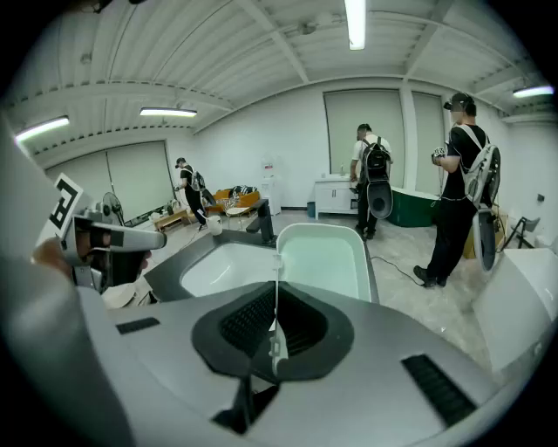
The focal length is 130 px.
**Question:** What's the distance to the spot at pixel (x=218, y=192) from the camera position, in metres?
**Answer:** 3.776 metres

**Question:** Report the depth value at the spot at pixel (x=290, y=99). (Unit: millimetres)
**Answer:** 2214 millimetres

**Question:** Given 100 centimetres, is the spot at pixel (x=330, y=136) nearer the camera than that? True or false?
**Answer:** false

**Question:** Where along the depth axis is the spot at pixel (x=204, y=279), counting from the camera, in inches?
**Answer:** 17.2 inches

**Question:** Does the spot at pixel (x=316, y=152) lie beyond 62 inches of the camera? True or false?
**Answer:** true

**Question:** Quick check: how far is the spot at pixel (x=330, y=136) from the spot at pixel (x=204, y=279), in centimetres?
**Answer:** 302.5 centimetres

